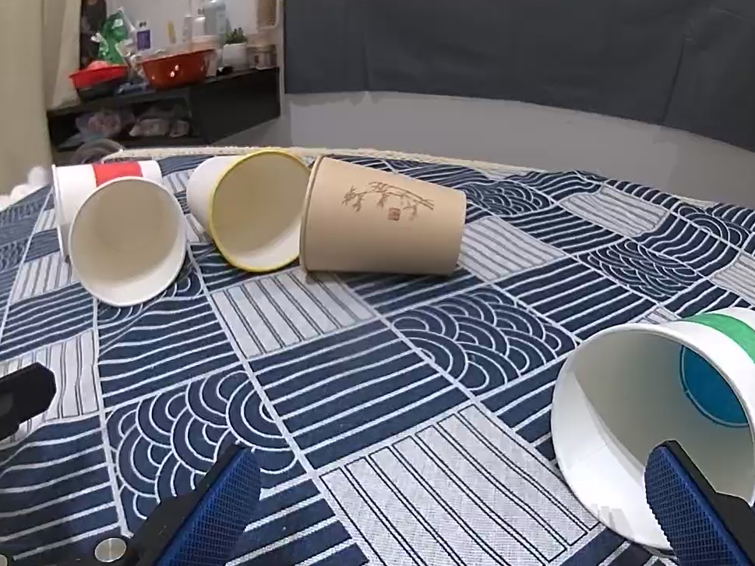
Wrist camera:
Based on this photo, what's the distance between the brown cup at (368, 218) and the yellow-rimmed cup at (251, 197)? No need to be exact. They're about 3in apart.
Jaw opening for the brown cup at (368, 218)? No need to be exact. 2in wide.
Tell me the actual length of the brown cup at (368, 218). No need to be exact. Estimated 3in.
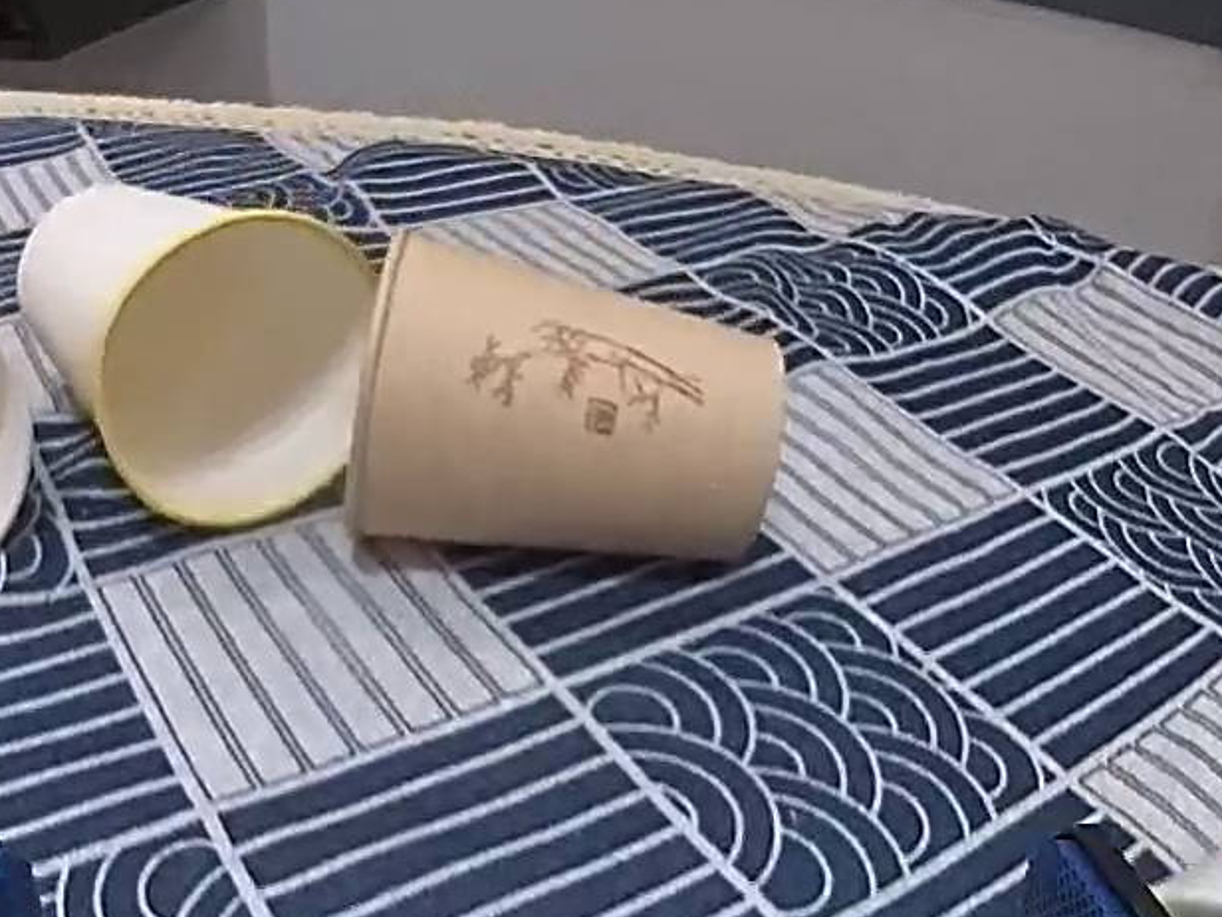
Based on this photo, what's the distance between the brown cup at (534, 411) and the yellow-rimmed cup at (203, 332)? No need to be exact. They're about 3in apart.
